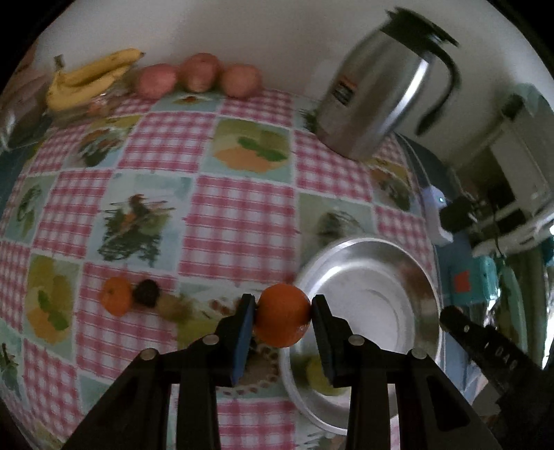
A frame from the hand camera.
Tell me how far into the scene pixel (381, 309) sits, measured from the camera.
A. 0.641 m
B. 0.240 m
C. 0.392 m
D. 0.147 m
B

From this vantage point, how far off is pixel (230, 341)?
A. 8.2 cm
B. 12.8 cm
A

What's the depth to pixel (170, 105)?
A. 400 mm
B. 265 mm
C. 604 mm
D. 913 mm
B

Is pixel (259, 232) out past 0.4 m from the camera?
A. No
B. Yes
A

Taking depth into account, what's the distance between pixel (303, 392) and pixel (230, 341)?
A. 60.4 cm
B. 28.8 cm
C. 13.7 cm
C

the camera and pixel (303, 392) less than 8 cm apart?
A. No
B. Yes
A

